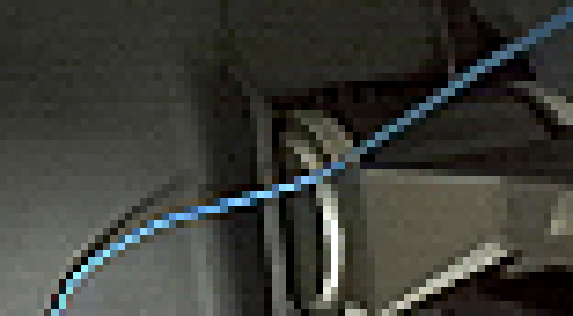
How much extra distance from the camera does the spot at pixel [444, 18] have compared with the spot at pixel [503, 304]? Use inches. 6.2
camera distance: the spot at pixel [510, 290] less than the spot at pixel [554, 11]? Yes.
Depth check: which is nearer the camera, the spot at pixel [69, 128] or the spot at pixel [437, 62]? spot at pixel [69, 128]
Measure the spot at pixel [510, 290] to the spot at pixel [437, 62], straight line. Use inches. 8.2
